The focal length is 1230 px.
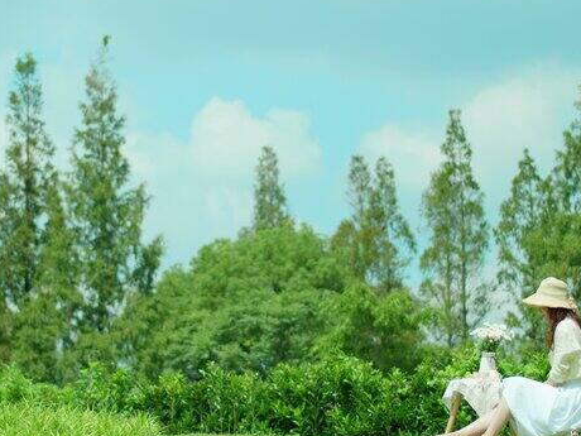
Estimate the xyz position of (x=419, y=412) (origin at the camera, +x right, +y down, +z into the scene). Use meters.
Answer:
(1.62, 2.43, 15.41)

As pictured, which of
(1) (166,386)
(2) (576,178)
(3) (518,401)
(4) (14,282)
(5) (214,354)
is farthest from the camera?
(5) (214,354)

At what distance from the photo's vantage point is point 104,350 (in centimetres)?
3570

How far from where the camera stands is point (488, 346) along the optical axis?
13213 millimetres

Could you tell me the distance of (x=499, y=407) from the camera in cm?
1176

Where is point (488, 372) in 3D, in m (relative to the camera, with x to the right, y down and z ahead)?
(2.01, 1.56, 12.50)

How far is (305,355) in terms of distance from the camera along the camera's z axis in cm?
4528

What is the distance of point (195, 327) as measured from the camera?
4802 cm

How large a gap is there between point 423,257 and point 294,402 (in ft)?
67.6

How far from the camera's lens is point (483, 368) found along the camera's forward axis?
497 inches

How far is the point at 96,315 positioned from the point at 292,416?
2185cm

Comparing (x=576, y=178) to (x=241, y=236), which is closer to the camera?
(x=576, y=178)

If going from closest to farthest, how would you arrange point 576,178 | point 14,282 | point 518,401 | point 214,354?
1. point 518,401
2. point 576,178
3. point 14,282
4. point 214,354

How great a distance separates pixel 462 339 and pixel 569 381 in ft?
78.3

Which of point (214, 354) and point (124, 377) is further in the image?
point (214, 354)

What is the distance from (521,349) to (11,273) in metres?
16.0

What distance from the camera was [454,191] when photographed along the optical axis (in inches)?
1444

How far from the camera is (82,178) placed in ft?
127

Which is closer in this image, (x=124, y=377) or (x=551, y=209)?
(x=124, y=377)

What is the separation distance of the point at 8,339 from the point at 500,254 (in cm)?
1465

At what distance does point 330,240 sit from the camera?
50.4 meters

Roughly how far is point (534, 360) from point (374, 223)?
2878 centimetres

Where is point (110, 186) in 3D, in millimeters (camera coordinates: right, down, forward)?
(-5609, -984, 38333)
